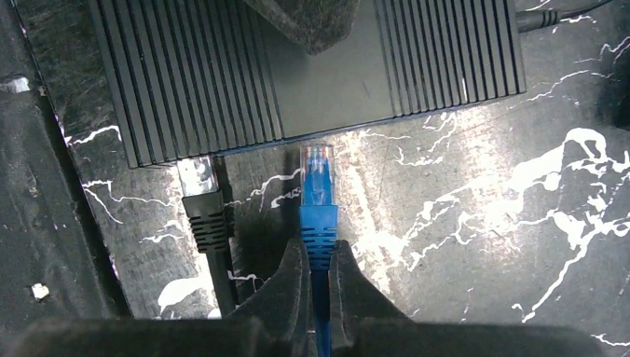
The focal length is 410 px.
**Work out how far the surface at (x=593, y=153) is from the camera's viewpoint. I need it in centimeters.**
17.7 cm.

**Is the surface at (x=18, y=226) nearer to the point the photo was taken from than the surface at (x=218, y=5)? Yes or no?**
No.

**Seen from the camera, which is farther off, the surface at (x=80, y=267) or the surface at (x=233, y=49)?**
The surface at (x=80, y=267).

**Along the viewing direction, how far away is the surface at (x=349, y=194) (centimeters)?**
16.5 cm.

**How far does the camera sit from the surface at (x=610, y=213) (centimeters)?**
18.0 cm.

